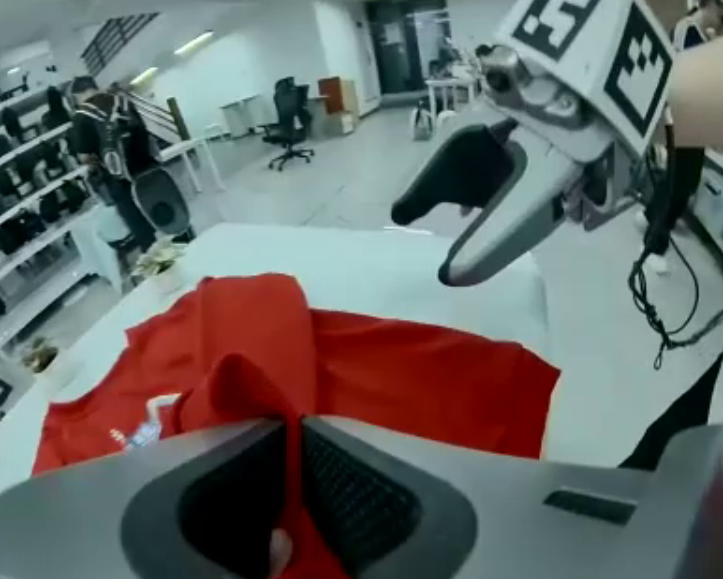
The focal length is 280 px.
Is point (321, 394) at a shallower depth than point (276, 208)? (yes/no)
yes
Between point (512, 237) and point (360, 207), how much farther out is the latter? I need it in cm. Use a full sentence.
The distance from the camera to point (360, 207) exceeds that to point (512, 237) by 220.3 cm.
What's the camera depth reading for point (81, 401)? I need it in cm. Use a full sentence.
Relative to the camera, point (81, 401) sits at a depth of 22.1 cm.
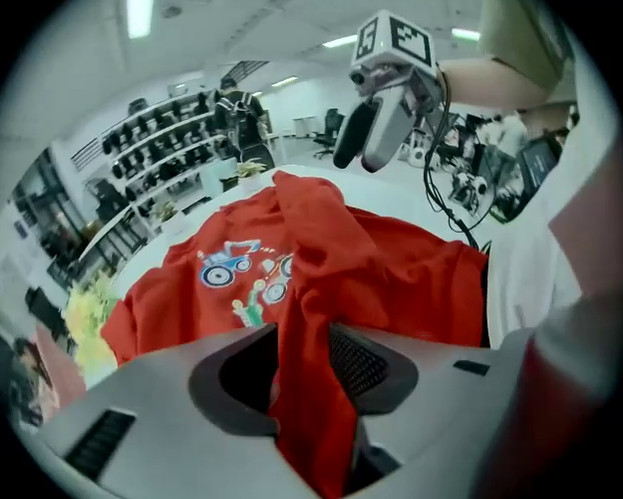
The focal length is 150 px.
Is point (396, 165) at a shallower depth than point (254, 244)? (yes/no)
no
Between point (172, 191) and point (322, 115), how much farther out is the latter? I need it in cm. Use a full sentence.
The distance from the camera to point (322, 115) exceeds that to point (172, 191) by 117.7 cm.
What's the camera depth reading for point (217, 189)? I need it in cm. Use a full sentence.
Relative to the camera, point (217, 189) sits at a depth of 165.7 cm.
